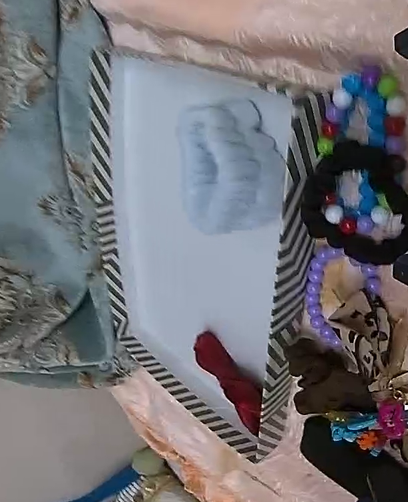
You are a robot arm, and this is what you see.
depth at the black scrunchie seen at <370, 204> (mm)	190
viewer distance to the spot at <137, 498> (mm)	823
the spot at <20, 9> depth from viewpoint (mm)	362
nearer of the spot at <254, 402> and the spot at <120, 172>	spot at <254, 402>
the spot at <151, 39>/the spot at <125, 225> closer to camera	spot at <151, 39>
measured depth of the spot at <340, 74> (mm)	176
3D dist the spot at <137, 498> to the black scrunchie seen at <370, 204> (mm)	906
